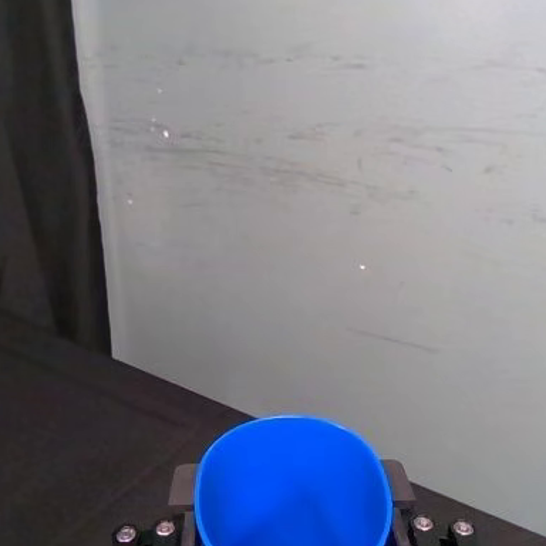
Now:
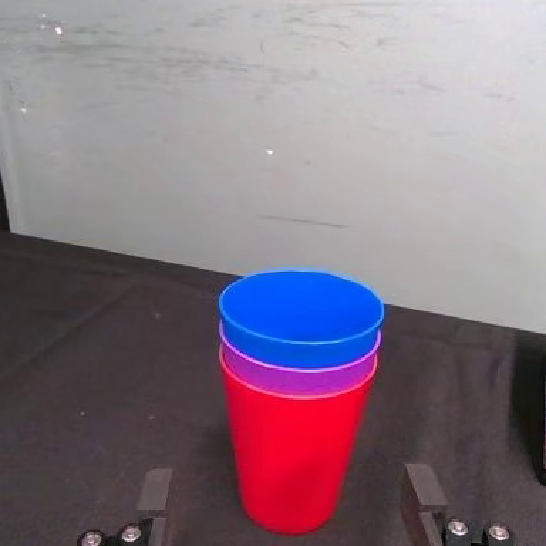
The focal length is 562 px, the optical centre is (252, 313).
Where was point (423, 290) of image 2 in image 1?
[523, 432]
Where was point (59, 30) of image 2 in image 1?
[166, 133]
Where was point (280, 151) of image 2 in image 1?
[373, 268]
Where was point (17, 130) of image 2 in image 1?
[123, 219]
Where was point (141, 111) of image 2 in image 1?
[237, 214]
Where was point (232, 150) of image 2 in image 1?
[324, 261]
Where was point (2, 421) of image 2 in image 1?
out of view
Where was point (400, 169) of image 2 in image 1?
[503, 302]
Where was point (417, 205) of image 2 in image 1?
[521, 342]
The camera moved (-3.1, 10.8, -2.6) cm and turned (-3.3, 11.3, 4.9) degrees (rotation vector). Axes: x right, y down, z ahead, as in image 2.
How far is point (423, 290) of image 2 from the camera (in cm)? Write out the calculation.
In image 1: (523, 432)
Lens distortion: small
Corrected for the turn = (523, 432) rotated by (3.3, -11.3, -4.9) degrees = (402, 374)
Disparity in y = 374 - 290 = 84 px
Pixels from centre = 374 - 313 = 61 px
Depth = (focal length · move down - pixels from centre · move ahead) / disparity = (562 · 10.8 - 61 · (-2.6)) / 84 = (6069.6 - (-158.6)) / 84 = 6228.2 / 84 = 74.1 cm
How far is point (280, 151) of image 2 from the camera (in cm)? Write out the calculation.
In image 1: (373, 268)
Lens distortion: small
Corrected for the turn = (373, 268) rotated by (3.3, -11.3, -4.9) degrees = (255, 231)
Disparity in y = 231 - 151 = 80 px
Pixels from centre = 231 - 313 = -82 px
Depth = (focal length · move down - pixels from centre · move ahead) / disparity = (562 · 10.8 - (-82) · (-2.6)) / 80 = (6069.6 - 213.2) / 80 = 5856.4 / 80 = 73.2 cm
